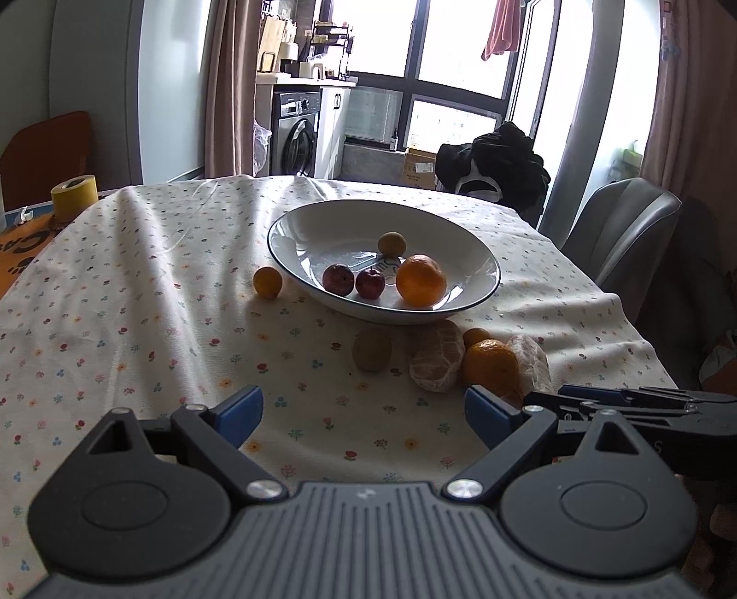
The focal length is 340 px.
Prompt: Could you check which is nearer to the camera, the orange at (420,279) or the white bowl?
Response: The orange is closest.

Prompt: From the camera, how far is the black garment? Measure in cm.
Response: Looks like 111.3 centimeters.

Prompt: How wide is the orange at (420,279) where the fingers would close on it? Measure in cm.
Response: It measures about 3.8 centimeters.

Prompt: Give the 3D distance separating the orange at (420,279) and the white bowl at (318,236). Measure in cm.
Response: Somewhere around 13.1 centimeters.

